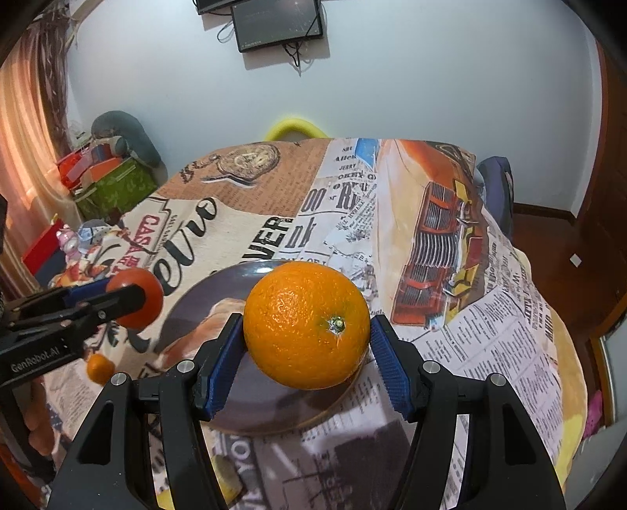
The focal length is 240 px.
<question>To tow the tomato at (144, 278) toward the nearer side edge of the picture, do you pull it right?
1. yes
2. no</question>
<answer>2.</answer>
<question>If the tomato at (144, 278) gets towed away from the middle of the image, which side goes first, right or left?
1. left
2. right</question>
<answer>1.</answer>
